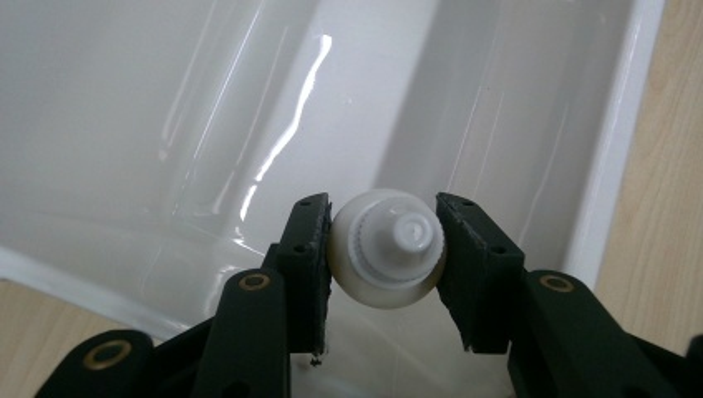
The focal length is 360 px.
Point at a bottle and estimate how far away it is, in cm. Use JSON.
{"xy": [387, 236], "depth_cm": 7.9}
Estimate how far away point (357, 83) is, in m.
0.222
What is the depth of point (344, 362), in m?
0.196
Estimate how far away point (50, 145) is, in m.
0.223
